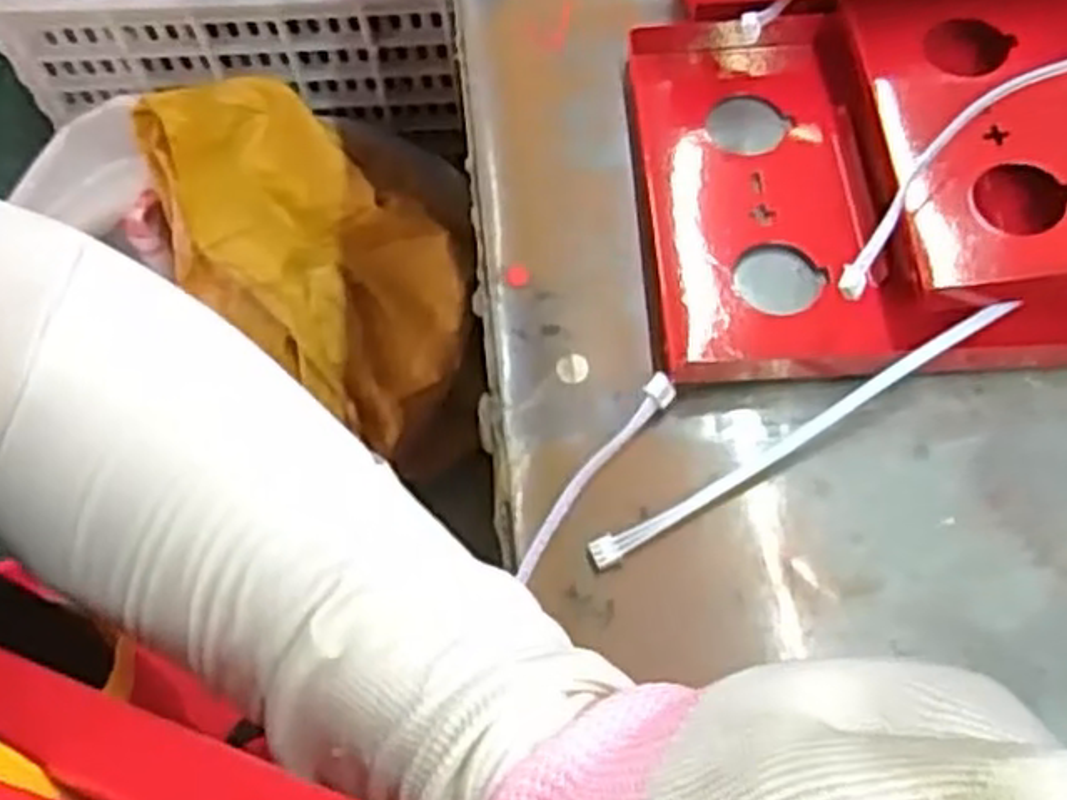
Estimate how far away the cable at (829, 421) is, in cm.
35.0
